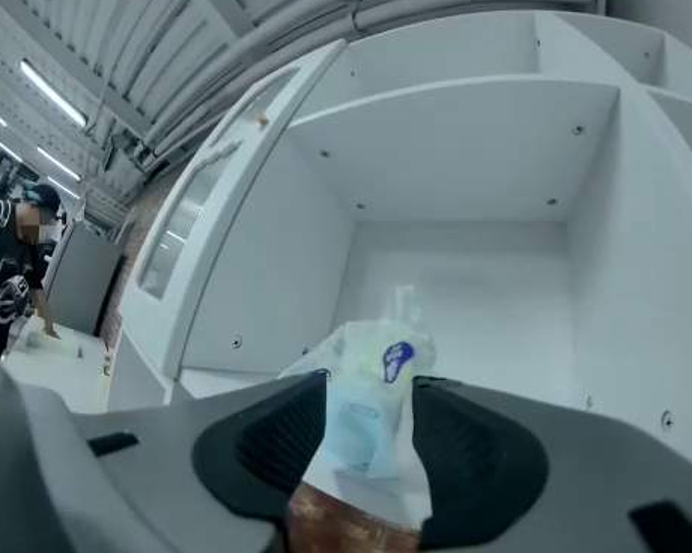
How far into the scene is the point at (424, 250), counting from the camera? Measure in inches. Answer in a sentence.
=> Looking through the camera, the point at (424, 250) is about 14.6 inches away.
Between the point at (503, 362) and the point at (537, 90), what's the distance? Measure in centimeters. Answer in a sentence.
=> The point at (537, 90) lies at a distance from the point at (503, 362) of about 32.6 centimeters.
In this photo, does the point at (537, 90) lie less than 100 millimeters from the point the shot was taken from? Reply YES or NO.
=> NO
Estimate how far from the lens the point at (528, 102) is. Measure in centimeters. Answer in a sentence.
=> The point at (528, 102) is at a depth of 14.5 centimeters.
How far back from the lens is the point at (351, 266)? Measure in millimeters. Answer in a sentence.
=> Along the camera's viewing axis, the point at (351, 266) is 427 millimeters out.
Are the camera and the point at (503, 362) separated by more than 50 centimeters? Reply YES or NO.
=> NO
